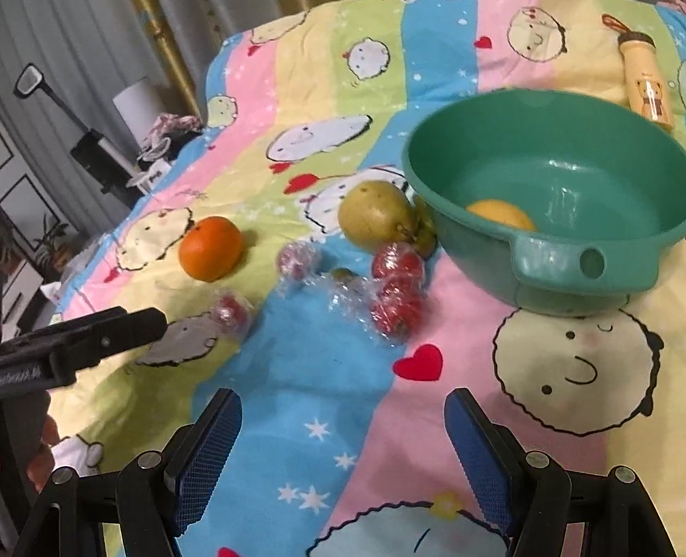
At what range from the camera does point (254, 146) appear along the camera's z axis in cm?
52.6

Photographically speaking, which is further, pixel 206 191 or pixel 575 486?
pixel 206 191

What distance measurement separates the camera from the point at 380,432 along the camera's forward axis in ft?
0.511

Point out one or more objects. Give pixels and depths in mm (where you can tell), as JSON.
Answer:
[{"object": "green basin", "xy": [553, 193], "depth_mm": 237}, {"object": "yellow bottle", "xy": [646, 83]}, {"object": "yellow-green pear", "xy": [373, 213], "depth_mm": 219}]

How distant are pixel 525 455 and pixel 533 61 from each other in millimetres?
512

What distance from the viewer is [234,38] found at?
58.8 cm

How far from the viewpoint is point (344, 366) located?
195 mm

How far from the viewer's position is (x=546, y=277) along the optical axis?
4.61 inches

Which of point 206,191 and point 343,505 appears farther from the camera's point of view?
point 206,191

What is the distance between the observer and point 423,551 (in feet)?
0.351

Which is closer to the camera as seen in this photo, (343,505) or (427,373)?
(343,505)

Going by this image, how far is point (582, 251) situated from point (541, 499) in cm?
9.6

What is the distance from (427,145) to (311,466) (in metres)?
0.222

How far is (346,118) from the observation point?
0.501 m

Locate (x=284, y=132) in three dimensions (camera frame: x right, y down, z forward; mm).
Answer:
(-100, -254, 532)

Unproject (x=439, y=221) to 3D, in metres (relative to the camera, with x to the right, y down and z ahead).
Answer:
(0.054, -0.033, 0.182)

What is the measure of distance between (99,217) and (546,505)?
2.341 m

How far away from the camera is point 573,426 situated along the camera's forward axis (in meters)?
0.122
